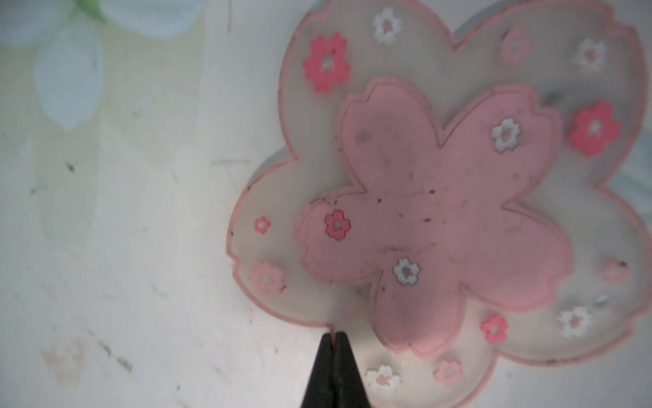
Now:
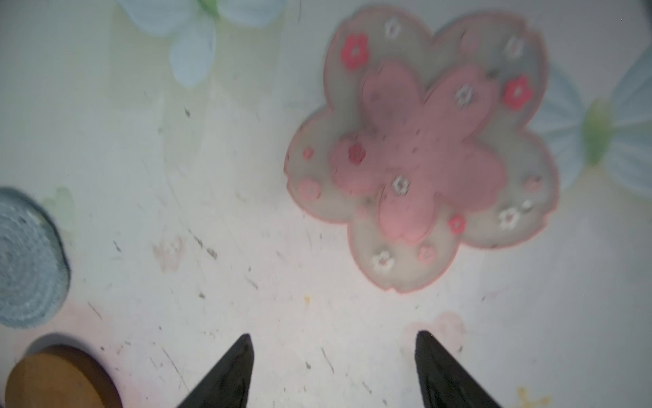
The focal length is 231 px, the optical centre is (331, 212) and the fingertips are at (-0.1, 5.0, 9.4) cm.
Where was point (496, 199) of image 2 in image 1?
[555, 294]
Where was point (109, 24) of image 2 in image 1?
out of view
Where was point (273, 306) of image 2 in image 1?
out of view
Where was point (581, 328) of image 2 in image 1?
out of view
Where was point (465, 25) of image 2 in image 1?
[508, 19]
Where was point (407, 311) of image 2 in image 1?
out of view
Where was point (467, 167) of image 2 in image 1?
[509, 245]
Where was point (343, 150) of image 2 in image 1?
[316, 219]
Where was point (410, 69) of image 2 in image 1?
[418, 91]
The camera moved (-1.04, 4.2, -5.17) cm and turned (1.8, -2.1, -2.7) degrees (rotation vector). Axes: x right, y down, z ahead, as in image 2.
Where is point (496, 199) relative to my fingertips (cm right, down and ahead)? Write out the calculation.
Match in image 1: (555, 294)
Lens distortion: small
Without the rotation = (555, 294) rotated by (-1.8, 2.1, 2.7) degrees = (571, 317)
Parallax in y = 317 - 199 = 118 px
Pixels from centre = 317 - 212 = 105 px
Depth = (focal length * move down - pixels from centre * move ahead) / parallax = (231 * 4.2 - 105 * (-5.17)) / 118 = (970.2 - (-542.85)) / 118 = 1513.05 / 118 = 12.8 cm
Right of the camera = (x - centre x) * depth / focal length = (496 - 331) * 12.8 / 231 = 9.1 cm
Down from the camera = (y - centre y) * depth / focal length = (199 - 212) * 12.8 / 231 = -0.7 cm
Offset = (right, down, depth) - fingertips = (9.1, -0.7, 12.8) - (-0.1, 5.0, 9.4) = (9.2, -5.7, 3.4) cm
Would the fingertips close on that exact spot? no
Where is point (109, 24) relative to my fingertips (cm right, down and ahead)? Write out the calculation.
Match in image 1: out of view, so can't triangulate
Estimated depth ≈ 16.2 cm
Right of the camera ≈ -15.6 cm
Down from the camera ≈ -12.4 cm
Offset = (right, down, depth) - fingertips = (-15.6, -12.4, 16.2) - (-0.1, 5.0, 9.4) = (-15.5, -17.4, 6.8) cm
Would the fingertips close on that exact spot? no
